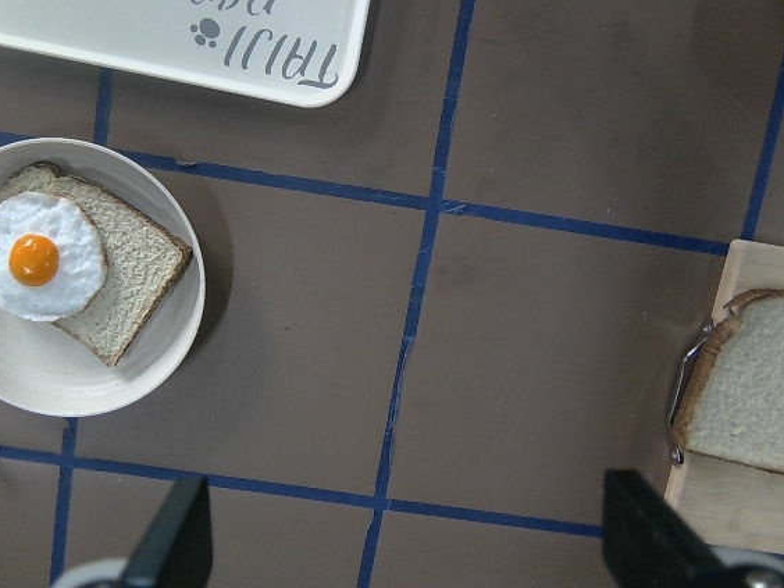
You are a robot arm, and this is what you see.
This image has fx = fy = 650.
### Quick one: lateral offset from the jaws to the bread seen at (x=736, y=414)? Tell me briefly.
Looks like 27.1 centimeters to the right.

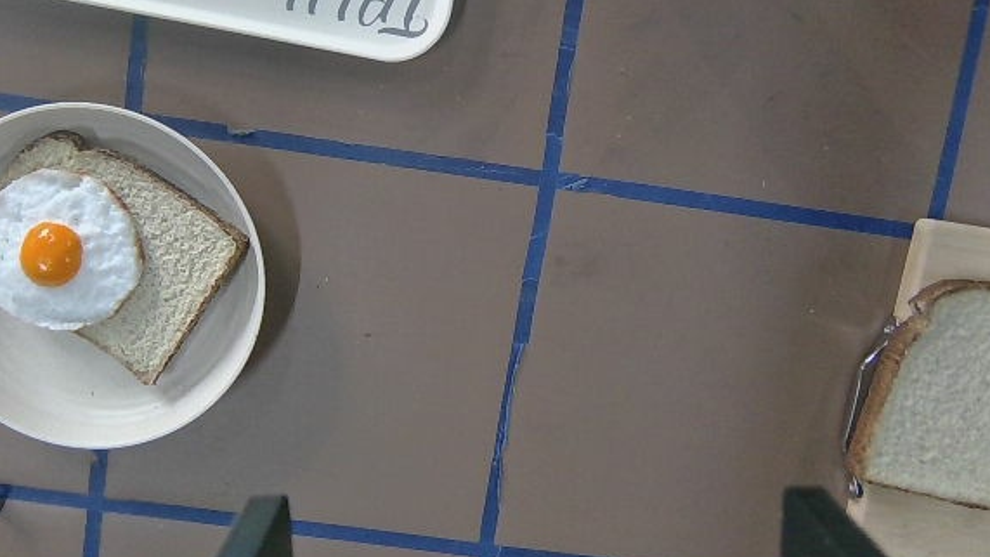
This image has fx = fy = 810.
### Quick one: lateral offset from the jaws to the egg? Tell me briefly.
Looks like 24.1 centimeters to the left.

